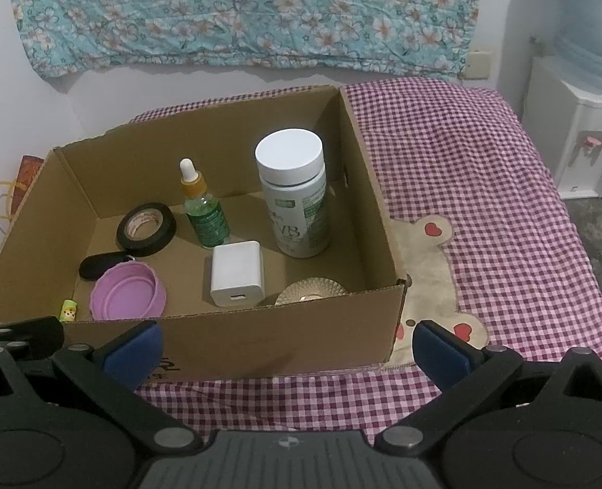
### Is the distance from the camera to the surface at 135,178 greater than the distance to the surface at 192,373? Return a boolean.
true

### How far back from the lens is the surface at 319,108? Round it. Reply in plain English.
Approximately 0.34 m.

### What is the depth value of the surface at 101,115? Round it. Reply in plain English.
Its depth is about 1.06 m.

